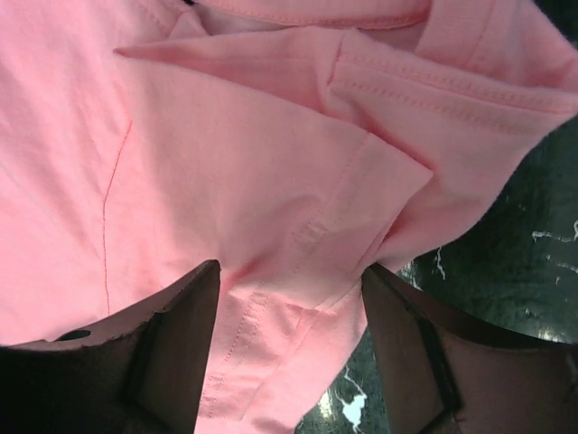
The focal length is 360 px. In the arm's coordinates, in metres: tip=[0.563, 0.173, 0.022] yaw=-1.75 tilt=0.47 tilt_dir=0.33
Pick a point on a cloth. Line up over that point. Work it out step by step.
Cloth: at (300, 144)
Where the gripper would land: (288, 266)
Gap right in the picture: about 0.006 m
Gap up in the picture: about 0.053 m
Picture right, in the arm's axes = (cos(yaw), sin(yaw)) = (cos(-1.75), sin(-1.75)) = (-0.178, -0.984)
Picture up, in the arm's axes = (-sin(yaw), cos(yaw)) = (0.984, -0.178)
Move = gap right * picture right + gap up * picture up = 0.006 * (-0.178, -0.984) + 0.053 * (0.984, -0.178) = (0.051, -0.015) m
Target = tip + move = (0.563, 0.173) + (0.051, -0.015) = (0.614, 0.158) m
Distance to move = sqrt(0.051^2 + (-0.015)^2) = 0.053 m
Lined up before the move (within 0.02 m)? 0.053 >= 0.02, so no
